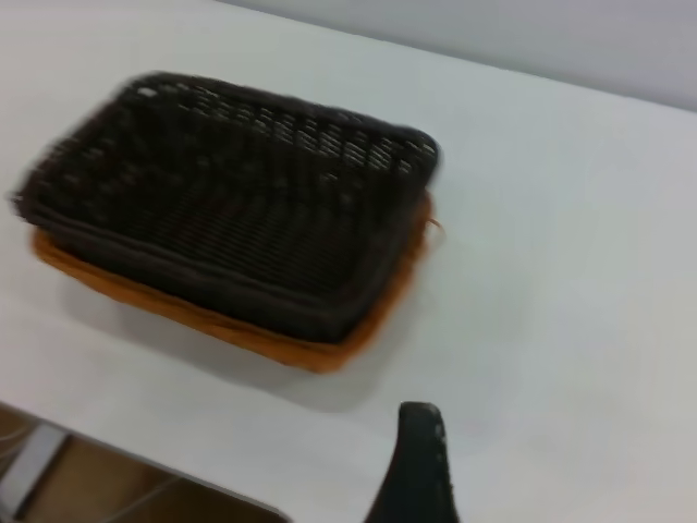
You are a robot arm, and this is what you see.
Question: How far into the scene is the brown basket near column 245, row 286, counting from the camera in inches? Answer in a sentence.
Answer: In camera coordinates, the brown basket near column 245, row 286 has a depth of 17.8 in.

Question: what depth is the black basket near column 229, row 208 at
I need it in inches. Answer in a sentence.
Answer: The image puts the black basket near column 229, row 208 at a depth of 25.2 in.

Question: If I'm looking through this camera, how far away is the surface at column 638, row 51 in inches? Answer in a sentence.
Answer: Looking through the camera, the surface at column 638, row 51 is about 29.9 in away.

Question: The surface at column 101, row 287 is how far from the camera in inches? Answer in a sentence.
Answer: Seen from the camera, the surface at column 101, row 287 lies at a depth of 21.5 in.

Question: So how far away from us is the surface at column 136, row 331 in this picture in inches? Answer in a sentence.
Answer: From the lens, the surface at column 136, row 331 is about 23.3 in away.

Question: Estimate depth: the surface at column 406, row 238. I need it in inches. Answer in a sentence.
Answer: The camera's distance to the surface at column 406, row 238 comes out to 20.1 in.

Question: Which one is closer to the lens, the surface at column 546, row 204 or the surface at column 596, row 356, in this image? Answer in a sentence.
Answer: Checking the surface at column 546, row 204 against the surface at column 596, row 356, the one with less depth is the surface at column 596, row 356.

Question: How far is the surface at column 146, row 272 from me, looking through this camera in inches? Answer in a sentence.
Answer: By my estimate, the surface at column 146, row 272 is 19.9 in from the camera.

